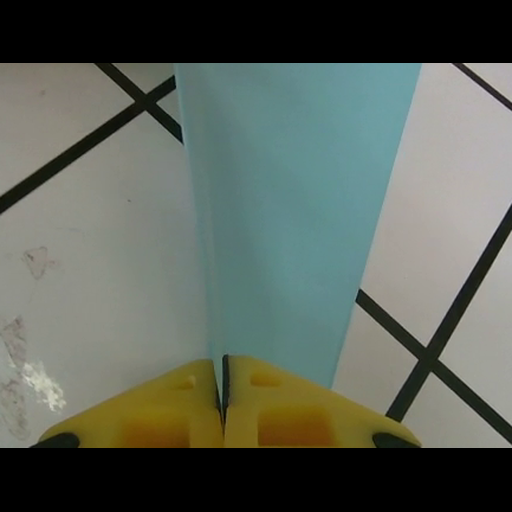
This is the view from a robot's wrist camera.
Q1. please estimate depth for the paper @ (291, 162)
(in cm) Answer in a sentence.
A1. In camera coordinates, the paper @ (291, 162) has a depth of 13.0 centimetres.

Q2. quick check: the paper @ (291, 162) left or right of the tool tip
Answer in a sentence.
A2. Relative to the end effector, the paper @ (291, 162) falls on the right.

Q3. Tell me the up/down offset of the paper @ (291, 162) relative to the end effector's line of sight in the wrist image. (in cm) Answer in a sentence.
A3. For the arm to point straight at the paper @ (291, 162), its up/down shift in the gripper's own frame is 2.7 centimetres up.

